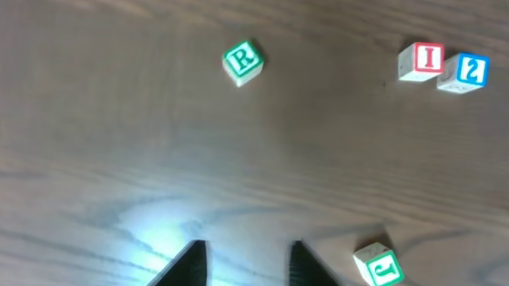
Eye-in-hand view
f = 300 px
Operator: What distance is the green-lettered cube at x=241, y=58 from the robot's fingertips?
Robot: ~22.3 cm
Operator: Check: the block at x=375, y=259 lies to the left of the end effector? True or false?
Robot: false
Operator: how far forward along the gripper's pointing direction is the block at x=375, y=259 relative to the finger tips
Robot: ~13.4 cm
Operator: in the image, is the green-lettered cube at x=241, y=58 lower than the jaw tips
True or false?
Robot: false
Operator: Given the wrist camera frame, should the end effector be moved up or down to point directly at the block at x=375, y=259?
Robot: down
